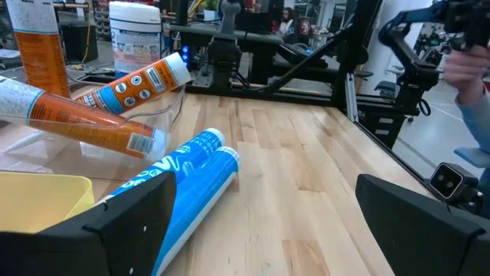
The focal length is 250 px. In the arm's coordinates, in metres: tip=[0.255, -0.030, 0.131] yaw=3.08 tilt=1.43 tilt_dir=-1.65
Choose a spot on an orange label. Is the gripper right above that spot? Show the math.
Orange label: pixel (40, 46)
Where the gripper would land: below the picture
Gap right in the picture ≈ -0.292 m
Gap up in the picture ≈ 0.266 m
Picture right, in the arm's axes = (cos(yaw), sin(yaw)) = (cos(3.08), sin(3.08)) = (-0.998, 0.062)
Picture up, in the arm's axes = (-sin(yaw), cos(yaw)) = (-0.062, -0.998)
Move = gap right * picture right + gap up * picture up = -0.292 * (-0.998, 0.062) + 0.266 * (-0.062, -0.998) = (0.275, -0.284) m
Target = tip + move = (0.255, -0.030) + (0.275, -0.284) = (0.530, -0.314) m
Distance to move = sqrt(0.275^2 + (-0.284)^2) = 0.395 m
Lined up (within 0.02 m)? 0.395 >= 0.02, so no
